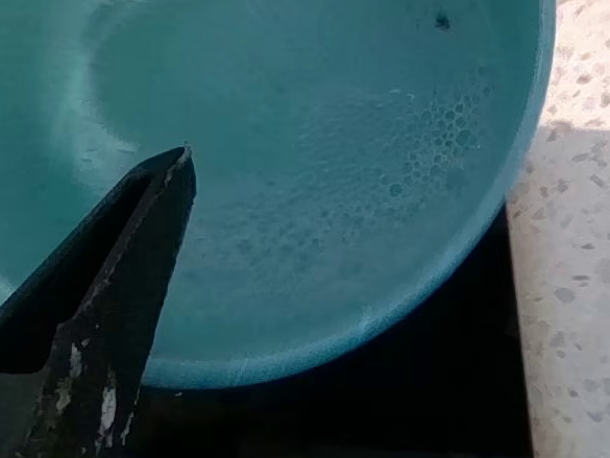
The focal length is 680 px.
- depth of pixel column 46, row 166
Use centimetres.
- About 17.1 centimetres from the camera.
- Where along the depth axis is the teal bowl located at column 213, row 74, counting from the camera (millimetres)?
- Maybe 173 millimetres.
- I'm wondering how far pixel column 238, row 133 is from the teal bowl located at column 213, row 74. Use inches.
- roughly 0.7 inches
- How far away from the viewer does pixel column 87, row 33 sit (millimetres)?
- Roughly 176 millimetres from the viewpoint.
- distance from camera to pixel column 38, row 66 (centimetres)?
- Around 17.3 centimetres.
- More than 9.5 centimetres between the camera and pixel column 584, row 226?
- yep
